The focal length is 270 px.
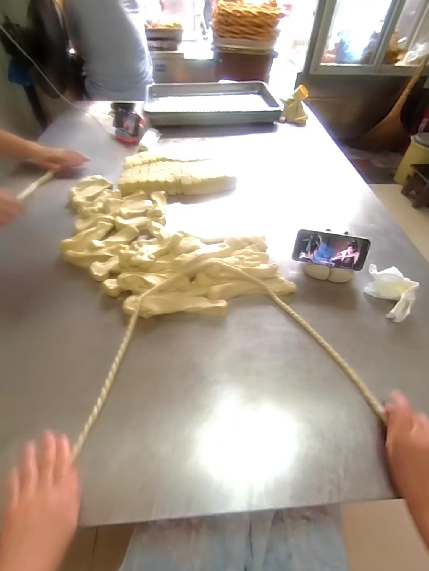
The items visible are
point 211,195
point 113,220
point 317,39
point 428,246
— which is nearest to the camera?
point 113,220

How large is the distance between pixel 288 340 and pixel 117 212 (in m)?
0.550

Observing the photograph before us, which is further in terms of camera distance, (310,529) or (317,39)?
(317,39)

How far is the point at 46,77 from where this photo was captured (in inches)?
50.95

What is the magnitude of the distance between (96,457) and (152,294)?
281 mm

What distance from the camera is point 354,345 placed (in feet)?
1.719

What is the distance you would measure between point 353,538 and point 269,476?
790 mm

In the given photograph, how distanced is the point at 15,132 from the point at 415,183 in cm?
273.5

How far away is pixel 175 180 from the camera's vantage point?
0.815 metres

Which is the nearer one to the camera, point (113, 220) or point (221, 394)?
point (221, 394)

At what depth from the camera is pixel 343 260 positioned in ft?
1.994

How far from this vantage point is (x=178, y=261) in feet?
1.877

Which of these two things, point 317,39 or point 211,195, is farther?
point 317,39

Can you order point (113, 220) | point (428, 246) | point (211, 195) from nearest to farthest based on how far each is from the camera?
point (113, 220) < point (211, 195) < point (428, 246)

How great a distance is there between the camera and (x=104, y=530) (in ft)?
2.614

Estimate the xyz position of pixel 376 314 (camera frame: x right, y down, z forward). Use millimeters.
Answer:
(332, 60, 558)

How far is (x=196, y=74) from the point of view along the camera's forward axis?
1.893 meters

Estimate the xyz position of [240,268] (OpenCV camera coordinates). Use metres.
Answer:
(0.056, -0.036, 0.589)

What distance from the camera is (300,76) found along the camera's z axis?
2.268 m

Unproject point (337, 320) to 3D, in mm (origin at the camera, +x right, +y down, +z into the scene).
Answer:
(249, 72, 554)

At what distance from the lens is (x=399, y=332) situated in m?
0.532

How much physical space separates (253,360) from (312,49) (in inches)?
105.12

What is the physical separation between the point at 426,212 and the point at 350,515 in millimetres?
2007
